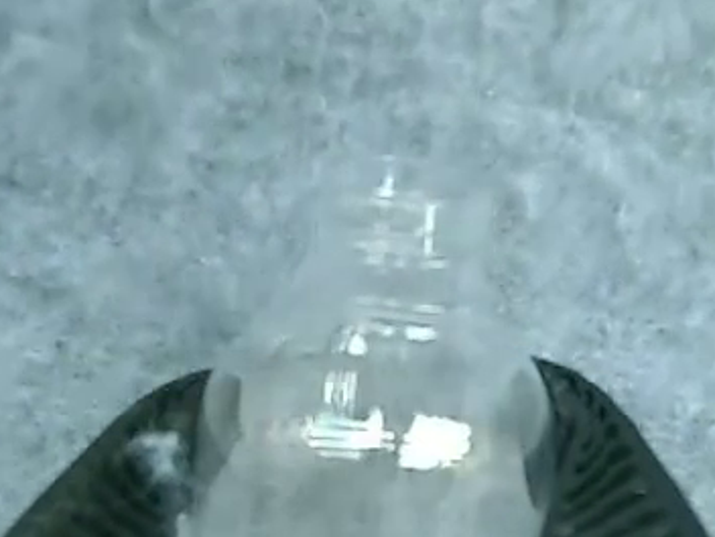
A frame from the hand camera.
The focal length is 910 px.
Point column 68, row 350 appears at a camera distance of 0.14 meters.
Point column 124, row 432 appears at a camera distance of 0.11 meters.
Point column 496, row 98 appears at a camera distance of 0.13 meters.
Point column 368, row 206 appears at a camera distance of 0.14 meters.
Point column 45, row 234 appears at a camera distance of 0.14 meters.
